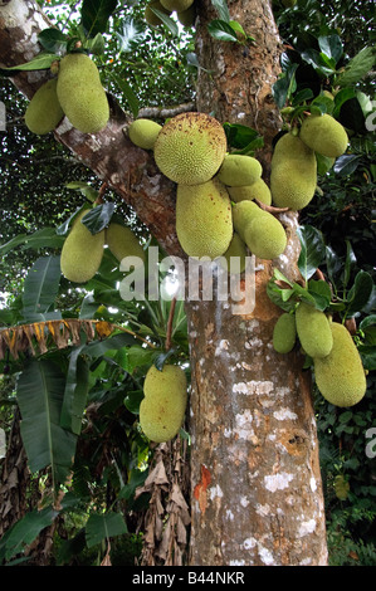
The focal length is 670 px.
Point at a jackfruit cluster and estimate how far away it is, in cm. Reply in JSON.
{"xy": [92, 249], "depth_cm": 300.9}
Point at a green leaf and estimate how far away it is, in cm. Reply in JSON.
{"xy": [44, 419], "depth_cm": 366.0}
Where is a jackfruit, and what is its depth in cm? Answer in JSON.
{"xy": [341, 370], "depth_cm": 258.7}
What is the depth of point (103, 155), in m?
2.850
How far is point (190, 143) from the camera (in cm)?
250.8
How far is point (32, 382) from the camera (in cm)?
380.8
